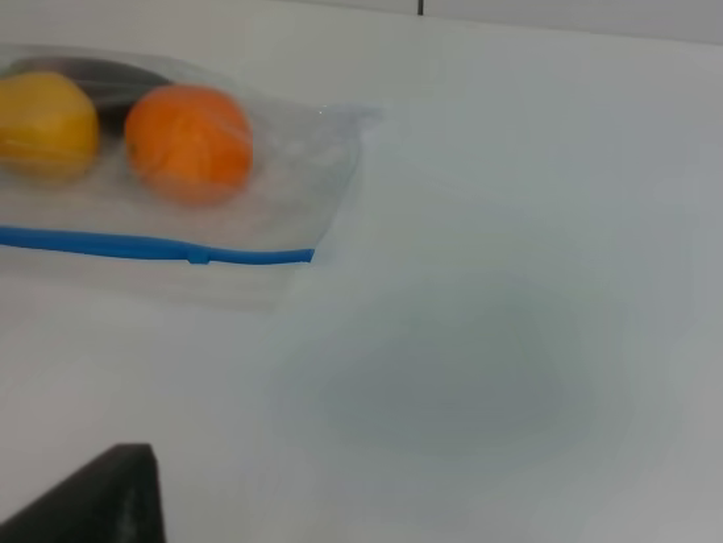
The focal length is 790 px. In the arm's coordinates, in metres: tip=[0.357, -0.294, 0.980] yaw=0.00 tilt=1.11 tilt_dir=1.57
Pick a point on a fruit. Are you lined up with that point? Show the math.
Fruit: pixel (188, 132)
Going straight down, the gripper lands: below the image
Error right in the image: about -0.143 m
Error up in the image: about 0.336 m
Image right, in the arm's axes = (cos(yaw), sin(yaw)) = (cos(0.00), sin(0.00)) = (1.000, 0.000)
Image up, in the arm's axes = (-sin(yaw), cos(yaw)) = (0.000, 1.000)
Move = error right * image right + error up * image up = -0.143 * (1.000, 0.000) + 0.336 * (0.000, 1.000) = (-0.143, 0.336) m
Target = tip + move = (0.357, -0.294) + (-0.143, 0.336) = (0.214, 0.042) m
Distance to move = sqrt((-0.143)^2 + 0.336^2) = 0.365 m
Lined up (within 0.02 m)? 0.365 >= 0.02, so no
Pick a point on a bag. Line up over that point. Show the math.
Bag: pixel (136, 156)
Going straight down, the gripper lands: below the image
Error right in the image: about -0.179 m
Error up in the image: about 0.334 m
Image right, in the arm's axes = (cos(yaw), sin(yaw)) = (cos(0.00), sin(0.00)) = (1.000, 0.000)
Image up, in the arm's axes = (-sin(yaw), cos(yaw)) = (0.000, 1.000)
Move = error right * image right + error up * image up = -0.179 * (1.000, 0.000) + 0.334 * (0.000, 1.000) = (-0.179, 0.334) m
Target = tip + move = (0.357, -0.294) + (-0.179, 0.334) = (0.178, 0.040) m
Distance to move = sqrt((-0.179)^2 + 0.334^2) = 0.379 m
Lined up already (within 0.02 m)? 0.379 >= 0.02, so no
